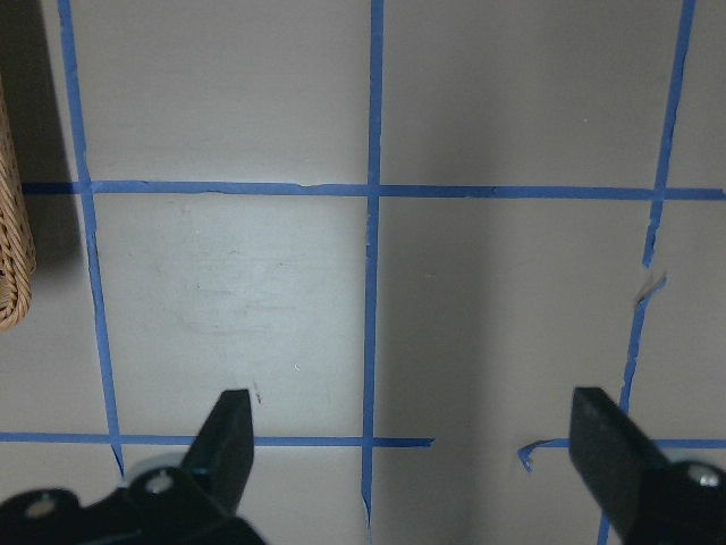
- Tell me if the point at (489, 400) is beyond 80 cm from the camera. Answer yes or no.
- no
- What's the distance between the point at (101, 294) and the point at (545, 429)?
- ~41.9 cm
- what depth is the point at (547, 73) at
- ~41.5 cm
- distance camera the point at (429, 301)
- ~46.4 cm
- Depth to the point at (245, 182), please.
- ~43.5 cm
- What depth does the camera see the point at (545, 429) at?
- ~49.9 cm
